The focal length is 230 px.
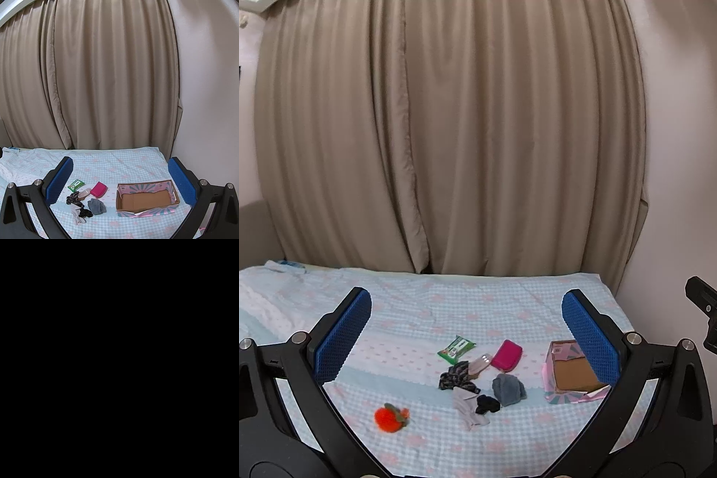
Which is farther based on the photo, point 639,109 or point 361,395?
point 639,109

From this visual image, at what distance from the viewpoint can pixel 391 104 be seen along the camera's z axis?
718mm

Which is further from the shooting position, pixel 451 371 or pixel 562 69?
pixel 562 69

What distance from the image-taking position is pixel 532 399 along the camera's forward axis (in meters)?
0.49

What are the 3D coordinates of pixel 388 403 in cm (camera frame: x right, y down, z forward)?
(-21.8, 42.2, 42.5)

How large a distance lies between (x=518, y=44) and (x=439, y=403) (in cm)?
125.1

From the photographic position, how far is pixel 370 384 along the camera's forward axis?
0.50 m

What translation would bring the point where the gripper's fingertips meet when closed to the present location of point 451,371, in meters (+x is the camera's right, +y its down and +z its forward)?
(-0.062, 0.347, 0.425)

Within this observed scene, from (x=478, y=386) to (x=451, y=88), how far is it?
1.05 m

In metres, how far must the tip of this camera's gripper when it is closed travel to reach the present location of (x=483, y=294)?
0.75

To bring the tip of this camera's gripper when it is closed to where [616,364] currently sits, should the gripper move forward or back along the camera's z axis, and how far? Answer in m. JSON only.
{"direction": "back", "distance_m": 0.071}

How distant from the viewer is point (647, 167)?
2.388 ft

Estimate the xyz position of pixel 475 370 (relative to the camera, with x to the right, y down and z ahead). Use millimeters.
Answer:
(-4, 380, 572)

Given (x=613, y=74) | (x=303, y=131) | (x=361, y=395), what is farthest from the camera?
(x=303, y=131)

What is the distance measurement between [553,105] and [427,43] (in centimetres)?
58.6

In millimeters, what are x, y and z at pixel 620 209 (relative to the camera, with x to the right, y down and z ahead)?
(658, -127, 886)

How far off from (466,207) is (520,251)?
332mm

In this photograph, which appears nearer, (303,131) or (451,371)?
(451,371)

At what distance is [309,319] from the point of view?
66.0 centimetres

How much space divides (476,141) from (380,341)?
79.9 cm

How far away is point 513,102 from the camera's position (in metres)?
0.75

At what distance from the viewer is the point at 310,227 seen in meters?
0.93

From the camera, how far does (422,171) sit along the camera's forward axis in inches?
35.24

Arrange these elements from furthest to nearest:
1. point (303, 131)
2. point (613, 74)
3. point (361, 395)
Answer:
point (303, 131)
point (613, 74)
point (361, 395)

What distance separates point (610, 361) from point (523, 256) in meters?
0.98

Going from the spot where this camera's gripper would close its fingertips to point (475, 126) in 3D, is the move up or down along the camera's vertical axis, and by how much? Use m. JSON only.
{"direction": "up", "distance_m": 0.448}

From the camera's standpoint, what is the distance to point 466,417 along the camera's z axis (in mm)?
446
